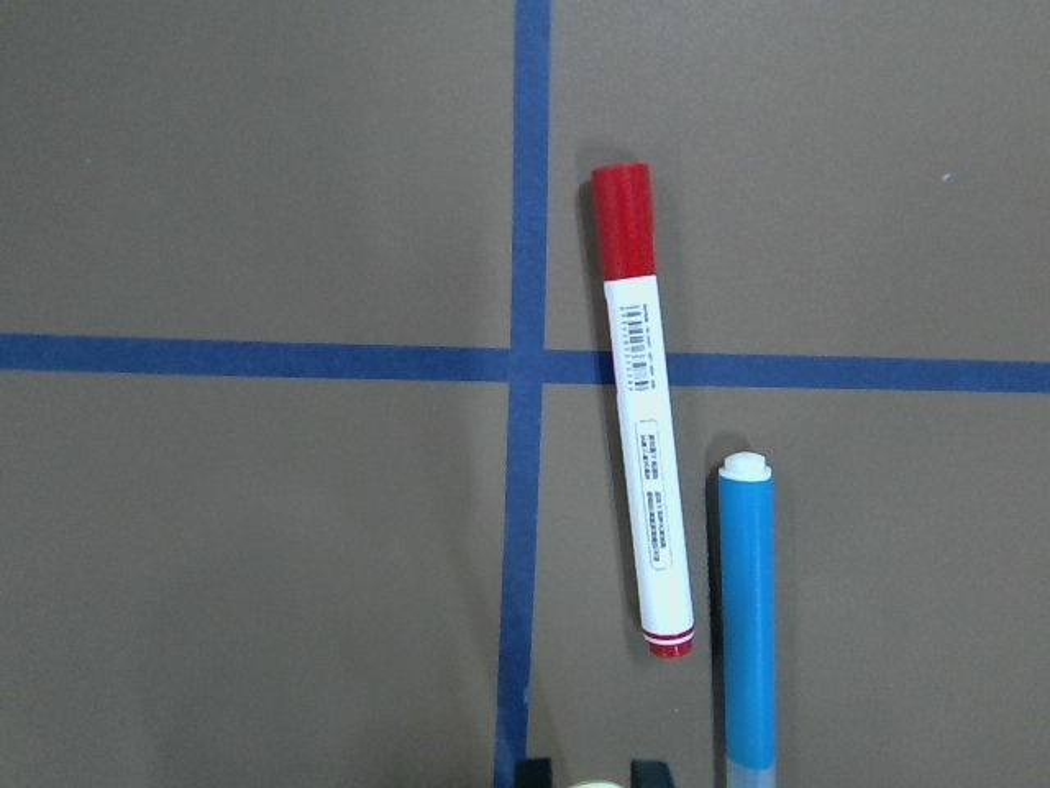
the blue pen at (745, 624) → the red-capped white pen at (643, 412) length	2.9 inches
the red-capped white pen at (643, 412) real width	0.6 inches
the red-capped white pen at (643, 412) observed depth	8.3 inches
